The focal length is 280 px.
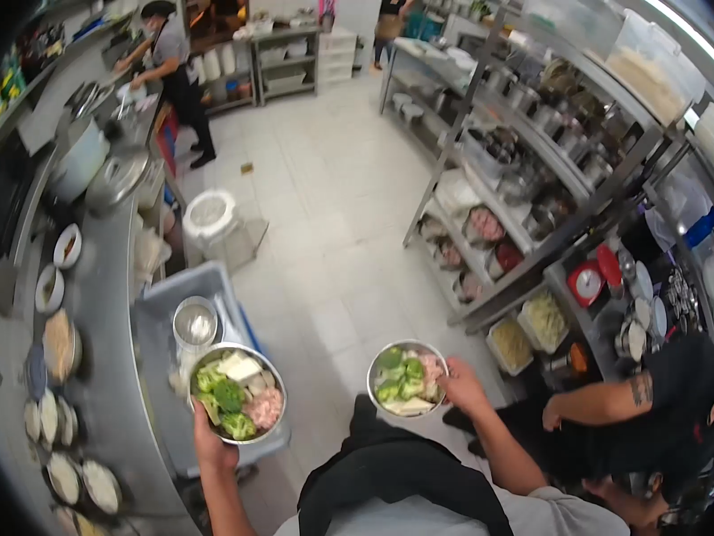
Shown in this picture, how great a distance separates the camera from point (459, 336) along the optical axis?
60.00 inches

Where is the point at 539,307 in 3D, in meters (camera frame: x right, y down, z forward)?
(0.780, 0.176, 0.982)

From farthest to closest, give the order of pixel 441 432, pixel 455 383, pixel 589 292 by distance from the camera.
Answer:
pixel 441 432, pixel 589 292, pixel 455 383

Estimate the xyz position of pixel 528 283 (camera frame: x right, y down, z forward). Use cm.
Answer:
(141.8, 13.9, 195.2)

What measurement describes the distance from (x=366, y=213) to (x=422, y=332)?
2.868 feet

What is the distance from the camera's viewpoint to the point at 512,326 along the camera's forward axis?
133.4 cm

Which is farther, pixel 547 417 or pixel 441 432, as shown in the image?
pixel 441 432

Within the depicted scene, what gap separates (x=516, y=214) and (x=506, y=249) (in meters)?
0.24

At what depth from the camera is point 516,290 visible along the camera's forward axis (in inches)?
78.31

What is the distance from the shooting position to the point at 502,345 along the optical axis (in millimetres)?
1288

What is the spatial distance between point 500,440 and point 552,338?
0.80m

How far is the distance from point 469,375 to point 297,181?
180.5cm

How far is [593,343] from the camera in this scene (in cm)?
68.0

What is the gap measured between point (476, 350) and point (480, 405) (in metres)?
1.18

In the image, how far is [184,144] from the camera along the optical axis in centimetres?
185.8

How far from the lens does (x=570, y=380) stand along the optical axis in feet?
2.87

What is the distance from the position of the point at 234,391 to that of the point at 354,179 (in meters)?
1.89

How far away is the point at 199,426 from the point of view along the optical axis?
32.5cm

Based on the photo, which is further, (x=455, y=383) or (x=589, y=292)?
(x=589, y=292)

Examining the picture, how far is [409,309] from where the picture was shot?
5.123ft

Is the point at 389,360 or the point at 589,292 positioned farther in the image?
the point at 589,292

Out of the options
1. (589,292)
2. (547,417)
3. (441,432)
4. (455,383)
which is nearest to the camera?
(455,383)

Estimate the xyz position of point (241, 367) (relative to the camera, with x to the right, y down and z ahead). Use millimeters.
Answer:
(-182, 156, 385)
